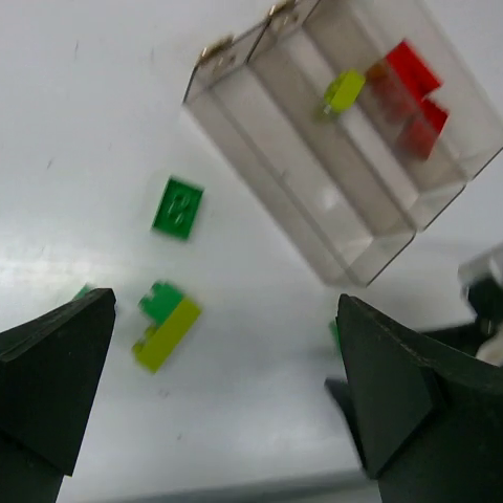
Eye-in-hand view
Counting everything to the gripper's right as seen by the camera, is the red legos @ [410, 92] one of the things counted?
Yes
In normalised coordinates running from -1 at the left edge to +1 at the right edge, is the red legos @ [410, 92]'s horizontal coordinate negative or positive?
Positive
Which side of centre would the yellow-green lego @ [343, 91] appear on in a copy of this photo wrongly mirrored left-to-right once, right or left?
Left
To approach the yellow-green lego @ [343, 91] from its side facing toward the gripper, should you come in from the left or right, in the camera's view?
Left
